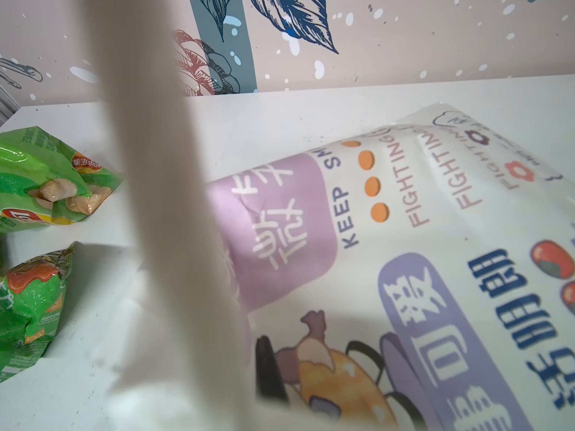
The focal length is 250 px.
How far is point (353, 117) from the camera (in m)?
0.375
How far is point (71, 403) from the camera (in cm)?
23.0
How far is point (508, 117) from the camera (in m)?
0.322
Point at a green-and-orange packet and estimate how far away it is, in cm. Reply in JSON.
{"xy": [12, 180], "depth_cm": 27.4}
